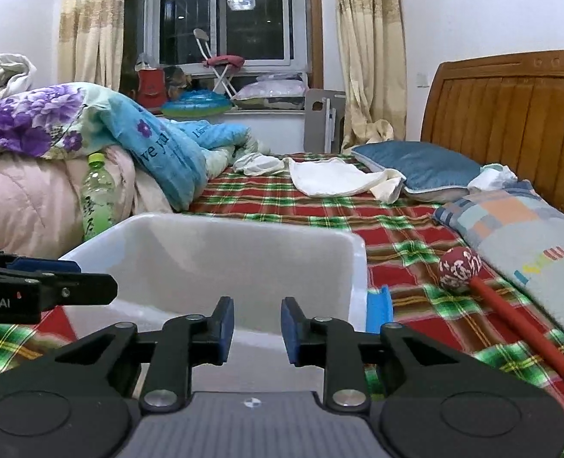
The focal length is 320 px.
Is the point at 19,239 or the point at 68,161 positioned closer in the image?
the point at 19,239

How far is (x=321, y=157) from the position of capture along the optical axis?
1.472 metres

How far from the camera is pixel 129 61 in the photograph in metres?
2.107

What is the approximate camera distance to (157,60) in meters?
2.424

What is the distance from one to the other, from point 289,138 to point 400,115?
2.586 ft

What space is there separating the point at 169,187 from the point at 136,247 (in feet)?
1.050

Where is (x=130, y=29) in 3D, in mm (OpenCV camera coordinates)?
(-1218, -1662, 2063)

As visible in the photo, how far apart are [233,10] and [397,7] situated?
141.9 centimetres

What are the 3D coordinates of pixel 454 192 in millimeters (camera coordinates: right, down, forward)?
(509, -107, 839)

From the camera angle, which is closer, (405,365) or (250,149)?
(405,365)

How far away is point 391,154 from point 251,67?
1.789 metres

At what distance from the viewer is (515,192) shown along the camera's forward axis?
670 millimetres

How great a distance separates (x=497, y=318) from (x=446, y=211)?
38.8 cm

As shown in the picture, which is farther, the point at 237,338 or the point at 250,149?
the point at 250,149

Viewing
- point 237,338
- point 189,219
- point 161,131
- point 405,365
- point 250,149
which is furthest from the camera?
point 250,149

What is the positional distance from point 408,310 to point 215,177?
884 millimetres

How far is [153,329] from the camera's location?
191 millimetres

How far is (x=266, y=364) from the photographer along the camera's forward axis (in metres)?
0.183

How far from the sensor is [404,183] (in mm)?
916

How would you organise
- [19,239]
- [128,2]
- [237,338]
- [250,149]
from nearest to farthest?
[237,338], [19,239], [250,149], [128,2]

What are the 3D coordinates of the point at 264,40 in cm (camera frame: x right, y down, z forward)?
(-12.4, -162.6, 242.8)

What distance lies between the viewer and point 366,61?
1.800m

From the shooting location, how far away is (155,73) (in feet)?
7.066
